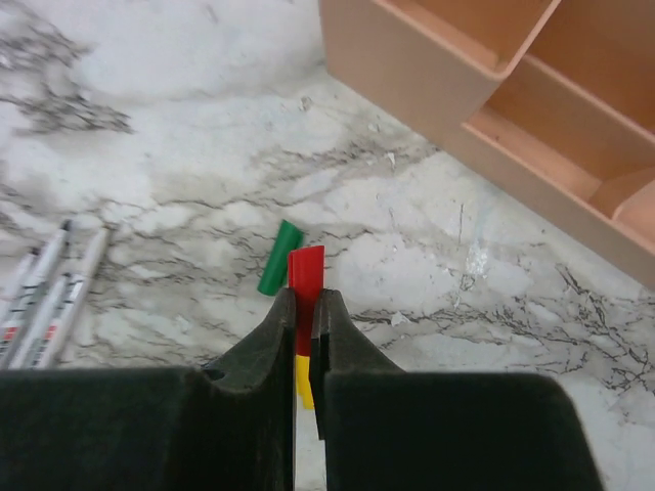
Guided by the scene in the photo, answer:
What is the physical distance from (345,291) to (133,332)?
0.124 metres

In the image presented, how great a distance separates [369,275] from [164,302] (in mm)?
119

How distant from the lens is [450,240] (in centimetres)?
22.5

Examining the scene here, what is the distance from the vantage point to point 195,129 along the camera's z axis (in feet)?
0.764

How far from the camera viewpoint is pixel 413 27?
0.465 ft

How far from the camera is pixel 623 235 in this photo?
18.1cm

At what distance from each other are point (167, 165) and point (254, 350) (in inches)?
7.02

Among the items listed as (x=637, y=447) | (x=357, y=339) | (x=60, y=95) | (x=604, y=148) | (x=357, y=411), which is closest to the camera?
(x=357, y=411)

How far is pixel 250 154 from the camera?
0.758ft

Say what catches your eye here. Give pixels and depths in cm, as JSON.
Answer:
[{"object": "green cap", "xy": [278, 257], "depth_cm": 21.8}, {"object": "red cap", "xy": [306, 268], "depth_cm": 14.4}]

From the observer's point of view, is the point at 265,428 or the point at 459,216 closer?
the point at 265,428

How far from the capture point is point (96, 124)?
23.6cm

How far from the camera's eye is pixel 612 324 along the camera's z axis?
0.219m

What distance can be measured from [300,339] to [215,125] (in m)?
0.163

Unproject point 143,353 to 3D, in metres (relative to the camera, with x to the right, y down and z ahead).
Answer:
(-0.107, 0.061, 0.230)

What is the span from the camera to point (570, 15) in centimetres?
17.1

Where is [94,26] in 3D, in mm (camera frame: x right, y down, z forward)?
(-140, -132, 238)

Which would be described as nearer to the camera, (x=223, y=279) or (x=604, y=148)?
(x=604, y=148)
